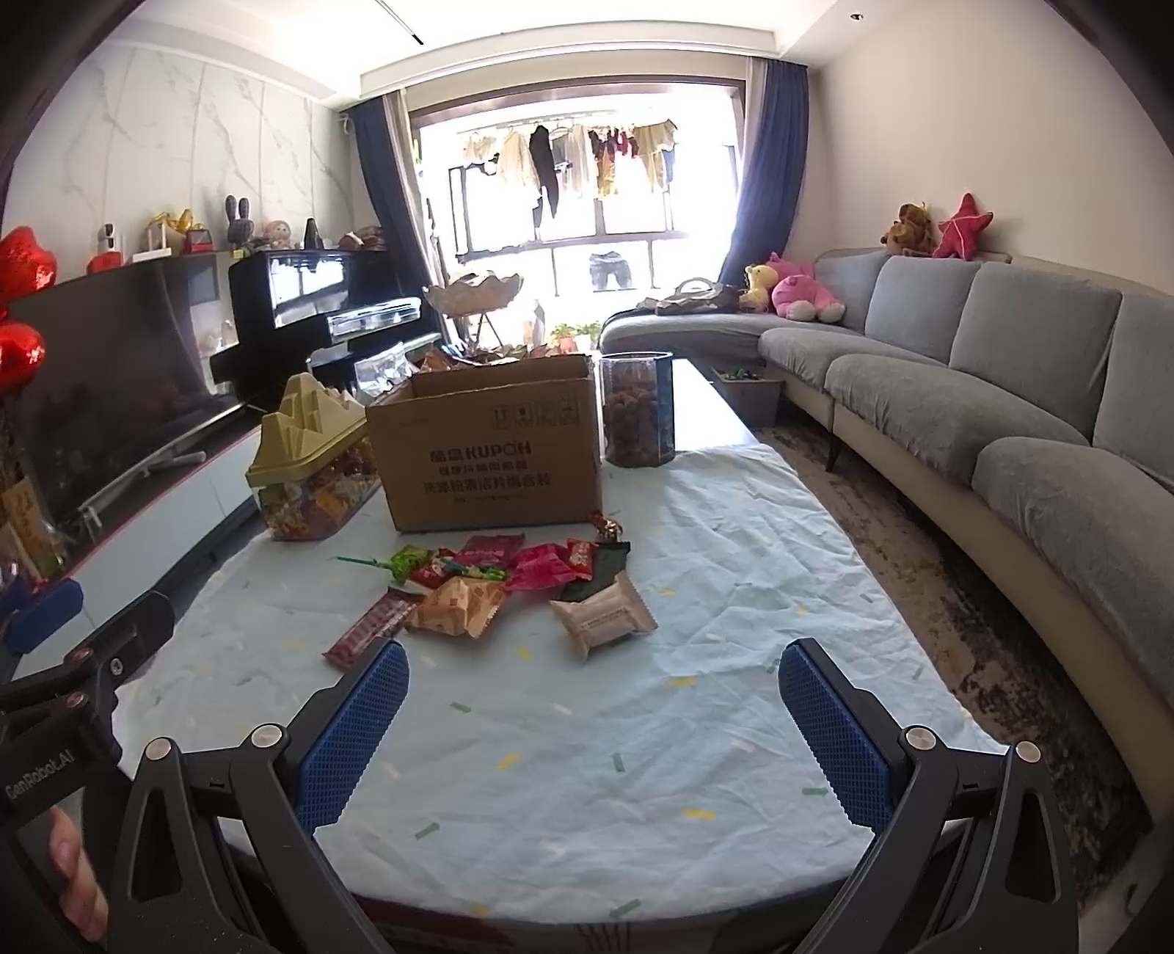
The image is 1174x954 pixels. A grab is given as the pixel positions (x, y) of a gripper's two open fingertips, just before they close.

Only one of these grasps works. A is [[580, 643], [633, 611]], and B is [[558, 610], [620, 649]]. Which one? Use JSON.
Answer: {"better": "B", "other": "too_narrow"}

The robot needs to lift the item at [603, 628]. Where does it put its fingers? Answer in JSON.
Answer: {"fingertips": [[555, 653], [657, 605]]}

